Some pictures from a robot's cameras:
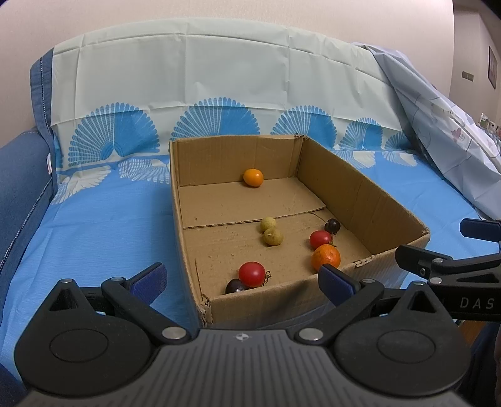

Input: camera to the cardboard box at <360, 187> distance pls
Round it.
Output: 34 centimetres, roughly.
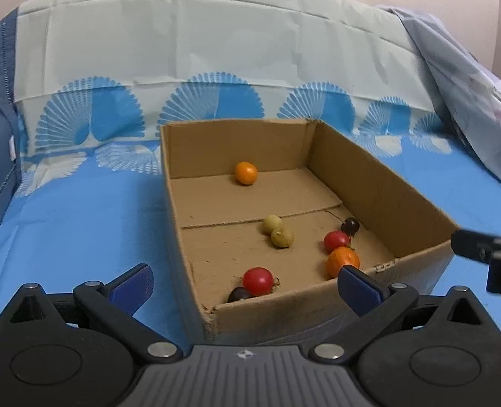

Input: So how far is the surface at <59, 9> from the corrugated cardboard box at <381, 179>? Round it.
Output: Estimated: 74 centimetres.
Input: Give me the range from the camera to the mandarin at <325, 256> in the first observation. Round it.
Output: That's 28 centimetres.
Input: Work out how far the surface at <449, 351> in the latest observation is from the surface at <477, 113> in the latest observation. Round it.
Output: Close to 108 centimetres.
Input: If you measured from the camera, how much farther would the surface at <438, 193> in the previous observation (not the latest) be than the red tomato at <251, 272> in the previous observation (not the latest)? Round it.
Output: Something like 32 centimetres.
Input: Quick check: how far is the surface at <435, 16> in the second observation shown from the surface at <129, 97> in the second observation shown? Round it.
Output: My estimate is 129 centimetres.
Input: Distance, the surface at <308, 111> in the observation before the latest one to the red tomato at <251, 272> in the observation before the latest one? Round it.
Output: Roughly 62 centimetres.
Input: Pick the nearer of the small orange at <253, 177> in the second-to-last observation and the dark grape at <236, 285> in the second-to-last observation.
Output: The dark grape is in front.
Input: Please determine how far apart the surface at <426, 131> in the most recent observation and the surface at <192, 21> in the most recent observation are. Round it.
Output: Around 92 centimetres, point to point.
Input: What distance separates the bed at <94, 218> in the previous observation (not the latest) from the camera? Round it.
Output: 40 centimetres, roughly.
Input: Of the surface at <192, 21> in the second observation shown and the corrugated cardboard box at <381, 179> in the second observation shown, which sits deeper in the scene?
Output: The surface at <192, 21> in the second observation shown is the more distant one.
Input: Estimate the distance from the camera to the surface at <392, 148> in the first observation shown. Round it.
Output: Approximately 89 centimetres.
